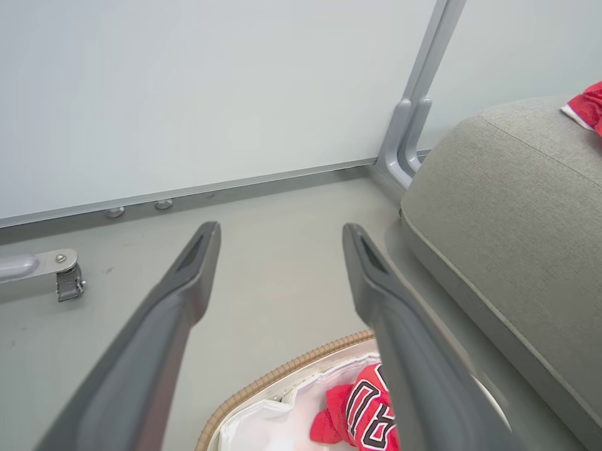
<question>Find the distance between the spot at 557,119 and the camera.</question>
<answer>43.8 centimeters</answer>
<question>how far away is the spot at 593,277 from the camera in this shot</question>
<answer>36.0 centimeters</answer>
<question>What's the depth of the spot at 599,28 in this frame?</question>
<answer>86.0 centimeters</answer>
